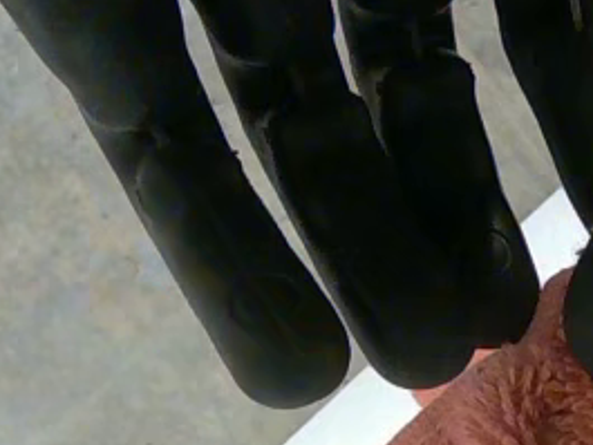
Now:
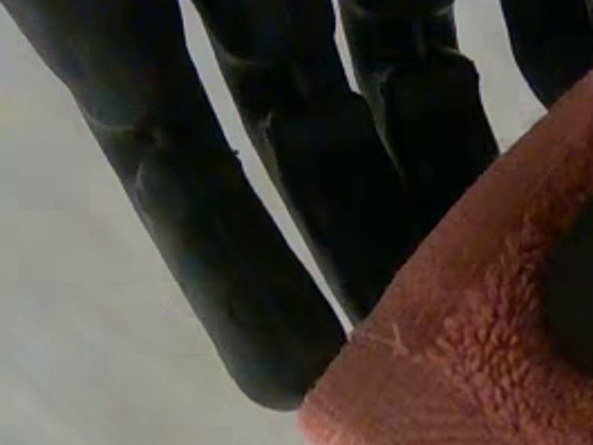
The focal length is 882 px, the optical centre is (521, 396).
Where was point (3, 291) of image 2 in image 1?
out of view
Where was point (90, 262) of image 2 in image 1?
out of view
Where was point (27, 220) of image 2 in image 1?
out of view
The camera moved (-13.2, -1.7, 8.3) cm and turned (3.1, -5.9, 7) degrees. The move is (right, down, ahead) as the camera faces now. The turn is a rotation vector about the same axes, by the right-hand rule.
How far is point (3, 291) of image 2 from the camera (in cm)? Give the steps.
Match in image 1: out of view, so can't triangulate
Estimated depth ≈ 50.1 cm
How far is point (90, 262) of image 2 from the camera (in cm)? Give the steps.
Match in image 1: out of view, so can't triangulate
Estimated depth ≈ 51.0 cm
